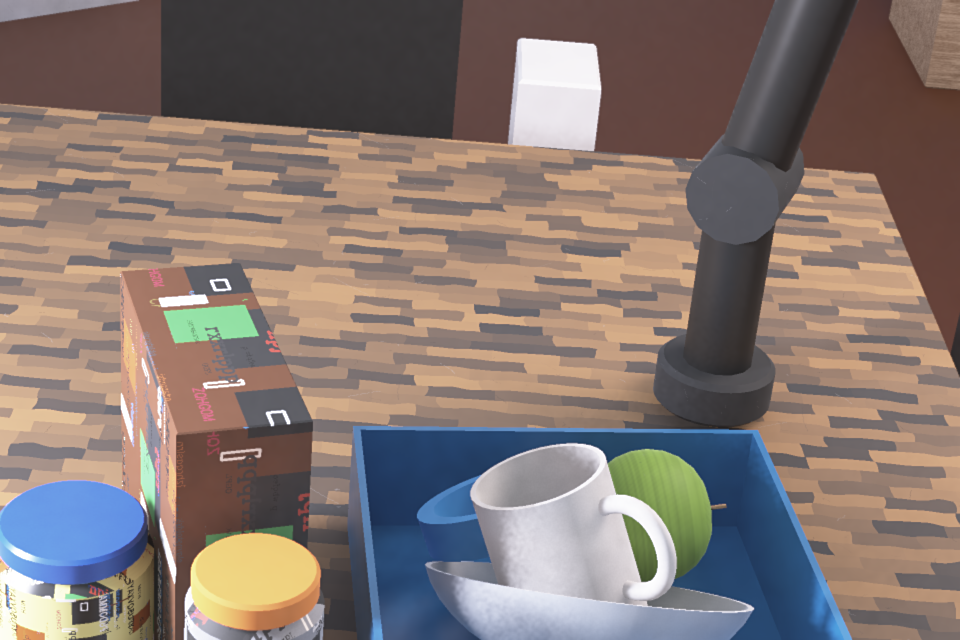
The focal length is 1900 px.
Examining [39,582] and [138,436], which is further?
[138,436]

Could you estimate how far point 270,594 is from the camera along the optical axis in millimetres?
898

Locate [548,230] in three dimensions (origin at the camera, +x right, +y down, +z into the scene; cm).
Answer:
(5.9, -7.7, 163.2)

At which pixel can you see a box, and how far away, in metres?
(207,422), 0.931 metres

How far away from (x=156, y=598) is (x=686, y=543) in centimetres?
31.0

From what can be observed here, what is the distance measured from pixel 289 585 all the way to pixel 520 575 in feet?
0.541

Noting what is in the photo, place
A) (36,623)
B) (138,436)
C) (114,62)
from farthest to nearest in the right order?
(114,62) > (138,436) > (36,623)

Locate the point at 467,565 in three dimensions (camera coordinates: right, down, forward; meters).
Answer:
(-0.007, 0.146, 1.132)

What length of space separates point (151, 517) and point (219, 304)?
0.121m

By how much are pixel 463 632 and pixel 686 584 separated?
153mm

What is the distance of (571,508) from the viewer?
3.309 ft

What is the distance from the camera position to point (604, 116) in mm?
3795

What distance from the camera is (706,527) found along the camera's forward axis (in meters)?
1.128

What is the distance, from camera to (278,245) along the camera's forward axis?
1565 mm

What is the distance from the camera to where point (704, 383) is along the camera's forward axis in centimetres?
135.1

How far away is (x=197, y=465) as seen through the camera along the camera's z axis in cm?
93.3

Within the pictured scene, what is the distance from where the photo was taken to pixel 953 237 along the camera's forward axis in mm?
3421

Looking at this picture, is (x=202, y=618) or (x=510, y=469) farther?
(x=510, y=469)
